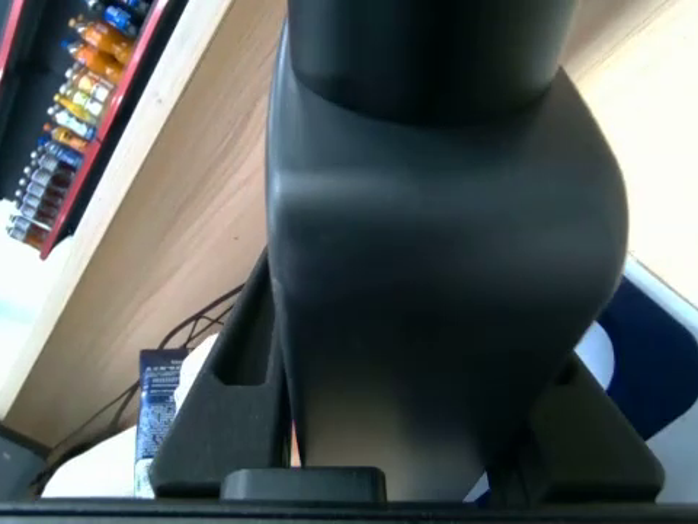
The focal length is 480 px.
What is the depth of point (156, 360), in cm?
43.6
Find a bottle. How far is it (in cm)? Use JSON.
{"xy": [89, 57], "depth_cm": 168.7}
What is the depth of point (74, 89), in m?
1.75
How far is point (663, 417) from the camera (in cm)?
9.5
